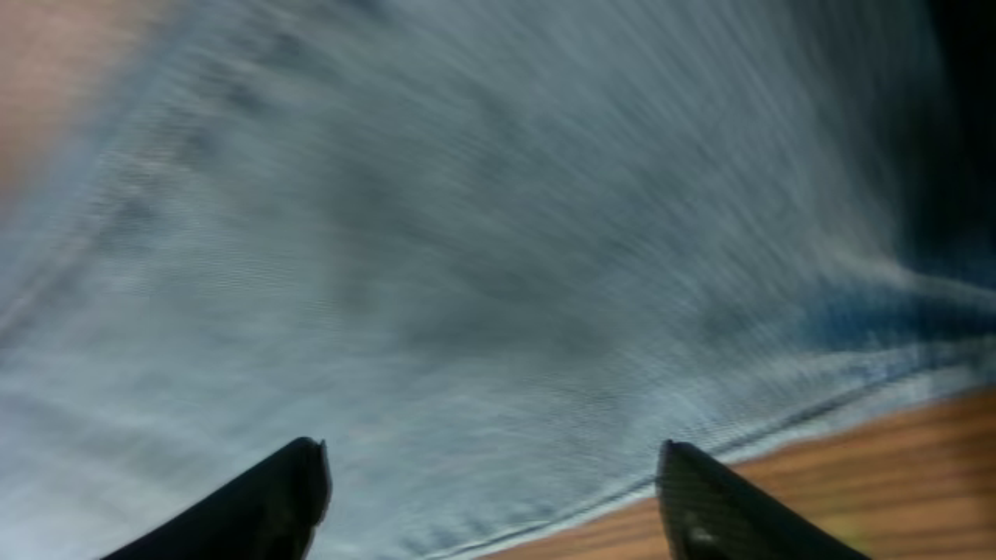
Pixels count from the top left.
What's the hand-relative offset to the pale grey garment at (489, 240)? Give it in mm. 1 millimetre to the left, 38 millimetres up and 18 millimetres forward
